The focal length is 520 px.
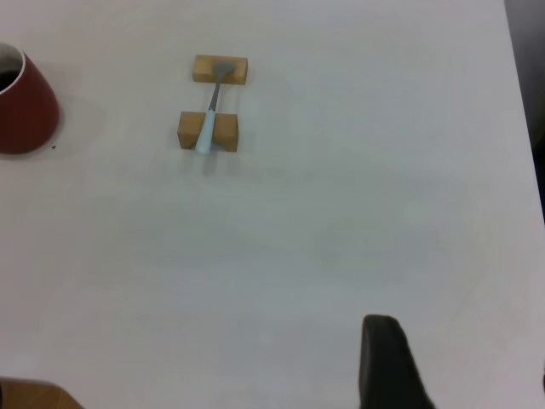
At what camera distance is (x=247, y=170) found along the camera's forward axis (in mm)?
554

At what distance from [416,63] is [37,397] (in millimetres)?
535

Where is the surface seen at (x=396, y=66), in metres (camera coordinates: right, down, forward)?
(0.154, -0.173, 0.627)

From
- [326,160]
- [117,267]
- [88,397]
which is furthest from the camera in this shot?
[326,160]

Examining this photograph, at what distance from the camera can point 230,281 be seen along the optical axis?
49.3 centimetres

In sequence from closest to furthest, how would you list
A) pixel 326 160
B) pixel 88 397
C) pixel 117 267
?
pixel 88 397, pixel 117 267, pixel 326 160

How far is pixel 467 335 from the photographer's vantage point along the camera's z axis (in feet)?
1.540

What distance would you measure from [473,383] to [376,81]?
348mm

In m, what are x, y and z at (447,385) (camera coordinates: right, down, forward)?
(0.154, 0.151, 0.448)

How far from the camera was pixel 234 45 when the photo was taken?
2.109 ft

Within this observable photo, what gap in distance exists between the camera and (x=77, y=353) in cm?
46.0

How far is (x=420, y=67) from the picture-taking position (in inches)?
24.63

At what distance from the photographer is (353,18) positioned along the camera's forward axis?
667mm

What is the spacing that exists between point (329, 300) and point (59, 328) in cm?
24.7

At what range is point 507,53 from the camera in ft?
2.094

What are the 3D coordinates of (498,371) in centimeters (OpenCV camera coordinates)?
(20.0, 14.1, 45.4)

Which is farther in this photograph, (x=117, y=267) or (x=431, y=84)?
(x=431, y=84)

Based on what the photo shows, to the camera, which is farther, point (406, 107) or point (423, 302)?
point (406, 107)

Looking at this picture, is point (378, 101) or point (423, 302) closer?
point (423, 302)

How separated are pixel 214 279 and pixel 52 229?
0.562 ft

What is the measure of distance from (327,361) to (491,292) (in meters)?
0.170

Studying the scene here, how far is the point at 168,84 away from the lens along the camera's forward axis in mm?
611

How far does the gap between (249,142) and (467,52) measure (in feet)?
0.976
